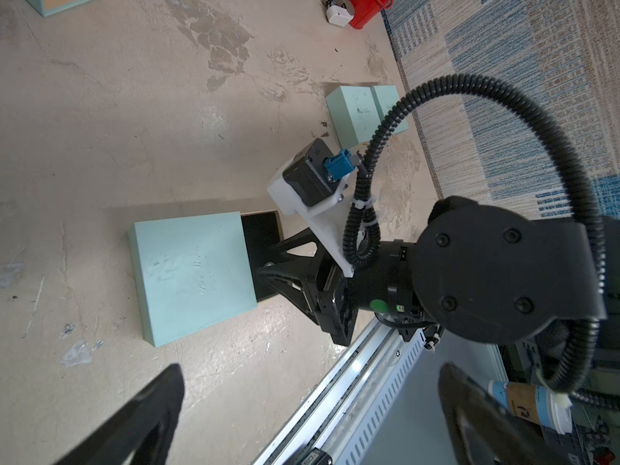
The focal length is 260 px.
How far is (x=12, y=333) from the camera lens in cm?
17.5

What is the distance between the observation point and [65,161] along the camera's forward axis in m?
0.202

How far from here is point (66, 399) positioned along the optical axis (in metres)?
0.188

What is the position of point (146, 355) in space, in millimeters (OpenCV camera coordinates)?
(-136, 96, 221)

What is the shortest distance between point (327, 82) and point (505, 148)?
0.444 meters

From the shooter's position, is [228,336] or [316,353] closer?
[228,336]

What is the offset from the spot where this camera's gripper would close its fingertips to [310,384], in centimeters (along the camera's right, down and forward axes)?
(-0.1, 12.7, 22.8)

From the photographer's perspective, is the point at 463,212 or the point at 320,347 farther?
the point at 320,347

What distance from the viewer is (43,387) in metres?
0.181

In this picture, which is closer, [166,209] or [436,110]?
[166,209]

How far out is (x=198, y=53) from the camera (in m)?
0.284

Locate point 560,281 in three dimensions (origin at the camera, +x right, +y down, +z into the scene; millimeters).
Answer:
(106, 19, 109)

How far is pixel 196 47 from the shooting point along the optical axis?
0.282 meters

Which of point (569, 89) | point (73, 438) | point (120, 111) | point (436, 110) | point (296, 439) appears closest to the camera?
point (73, 438)

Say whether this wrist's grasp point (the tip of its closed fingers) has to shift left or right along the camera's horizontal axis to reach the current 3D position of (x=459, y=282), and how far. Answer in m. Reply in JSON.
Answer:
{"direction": "right", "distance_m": 0.069}

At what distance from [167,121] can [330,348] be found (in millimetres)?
314

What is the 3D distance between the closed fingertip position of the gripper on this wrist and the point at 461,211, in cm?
9.8

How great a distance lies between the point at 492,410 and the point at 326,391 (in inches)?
12.10

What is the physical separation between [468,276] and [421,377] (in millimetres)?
449

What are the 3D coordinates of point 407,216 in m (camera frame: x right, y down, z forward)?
(0.203, -0.031, 0.539)

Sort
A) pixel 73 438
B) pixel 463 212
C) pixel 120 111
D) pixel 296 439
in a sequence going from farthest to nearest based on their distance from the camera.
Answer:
pixel 296 439 > pixel 120 111 > pixel 73 438 > pixel 463 212

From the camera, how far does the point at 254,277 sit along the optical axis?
0.270 metres

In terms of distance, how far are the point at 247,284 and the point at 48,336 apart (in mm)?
141

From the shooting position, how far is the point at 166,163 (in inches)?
9.77

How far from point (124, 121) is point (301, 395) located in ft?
1.070

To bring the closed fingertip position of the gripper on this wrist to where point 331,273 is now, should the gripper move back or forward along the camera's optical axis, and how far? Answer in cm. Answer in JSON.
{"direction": "forward", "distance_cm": 12.1}

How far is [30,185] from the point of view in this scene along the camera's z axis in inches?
7.41
